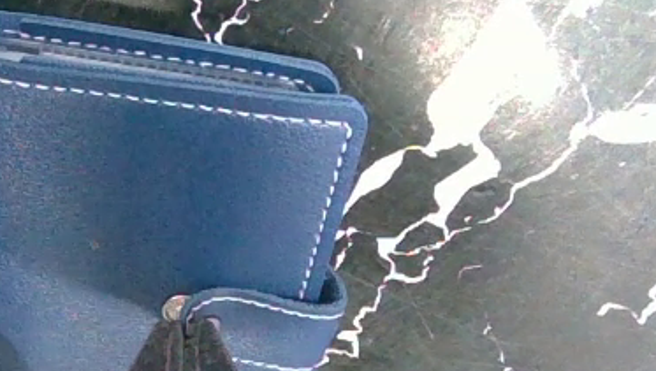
Query: Using depth, how far is pixel (565, 11) from pixel (280, 21)? (Unit: inches) Format: JSON
Result: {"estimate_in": 1.8}
Query: If you measured straight from pixel (386, 60) to pixel (530, 192) with a ruler, what would you get? (Unit: inches) Format: JSON
Result: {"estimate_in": 1.6}
Query: What's the camera depth reading for pixel (542, 340)? (Unit: inches) Format: JSON
Result: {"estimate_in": 6.9}
Query: Tell me the distance from the viewpoint to pixel (280, 21). (Unit: inches) Format: JSON
Result: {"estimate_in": 5.3}
Query: What's nearer the camera in this picture, pixel (575, 334) or pixel (371, 146)? Format: JSON
Result: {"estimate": "pixel (371, 146)"}
Query: Give me the depth of pixel (530, 192). (Unit: inches) Format: JSON
Result: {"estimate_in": 6.1}
Query: depth from camera for pixel (565, 11)
(Unit: inches) Format: JSON
Result: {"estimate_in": 5.3}
